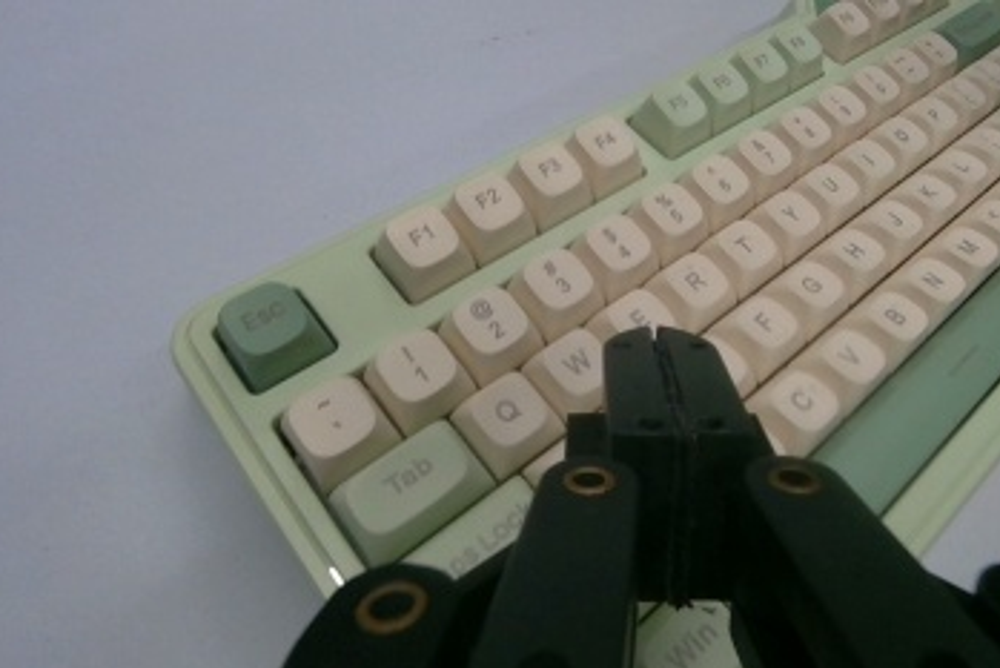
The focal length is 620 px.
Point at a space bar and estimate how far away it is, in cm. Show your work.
Pixel: (892, 434)
Endpoints: (929, 341), (984, 395)
Size in the image = sqrt((984 - 929)**2 + (395 - 341)**2) = 77 px
Actual size ~ 1.7 cm
Depth = focal length * actual size / size in the image = 620 * 1.7 / 77 = 13.7 cm
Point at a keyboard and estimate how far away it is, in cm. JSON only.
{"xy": [881, 202], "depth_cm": 18.0}
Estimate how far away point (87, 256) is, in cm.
17.9
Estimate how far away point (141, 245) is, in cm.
18.3
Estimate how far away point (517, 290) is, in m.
0.14
